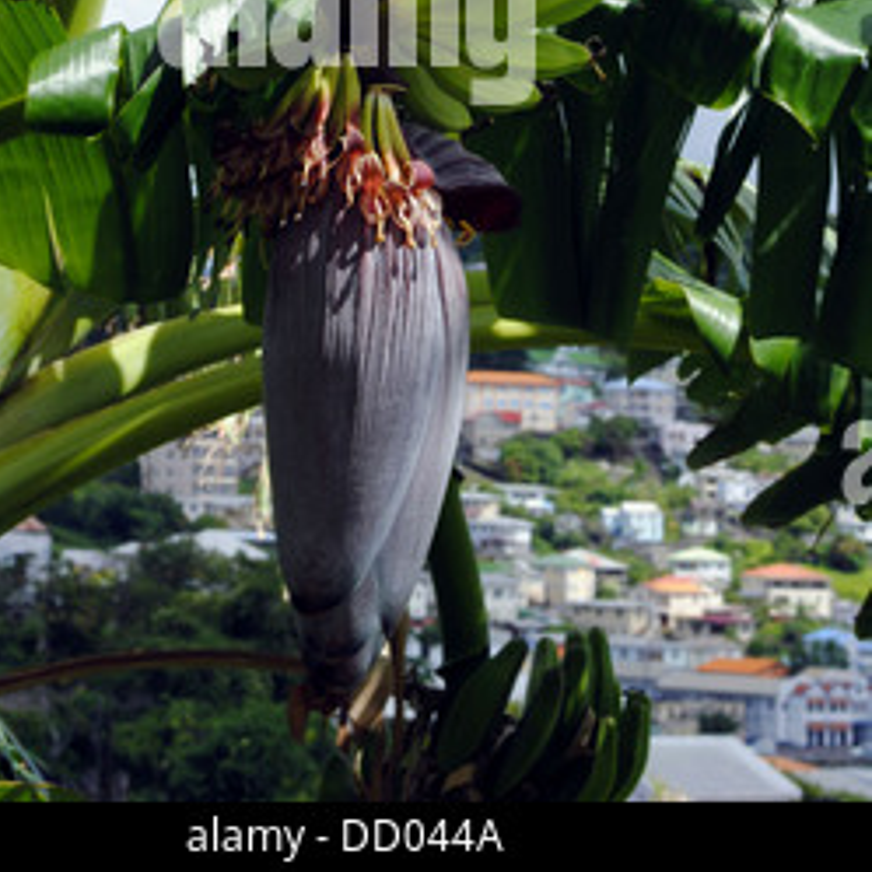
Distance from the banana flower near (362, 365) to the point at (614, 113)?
0.70 m
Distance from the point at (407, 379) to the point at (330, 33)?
0.22 m
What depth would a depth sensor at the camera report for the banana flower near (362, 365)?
1.52 m
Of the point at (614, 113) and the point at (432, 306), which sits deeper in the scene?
the point at (614, 113)
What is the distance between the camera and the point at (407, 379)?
1.53 m
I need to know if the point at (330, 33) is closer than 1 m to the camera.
no
